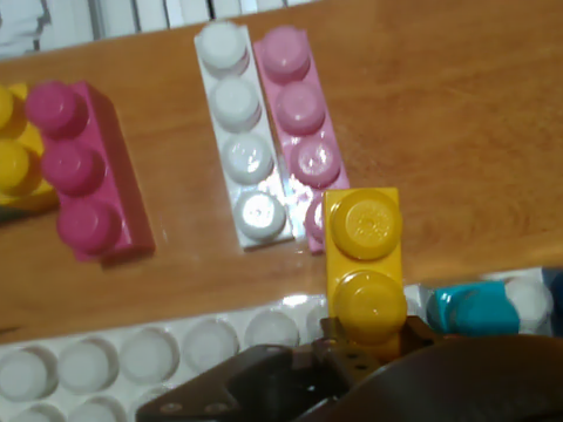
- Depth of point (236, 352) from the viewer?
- 272 millimetres.
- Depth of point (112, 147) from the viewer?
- 289 millimetres.
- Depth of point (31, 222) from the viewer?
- 312 millimetres.
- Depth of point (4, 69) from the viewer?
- 324 millimetres.
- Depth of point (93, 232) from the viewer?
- 254 millimetres.
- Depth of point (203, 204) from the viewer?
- 311 millimetres.
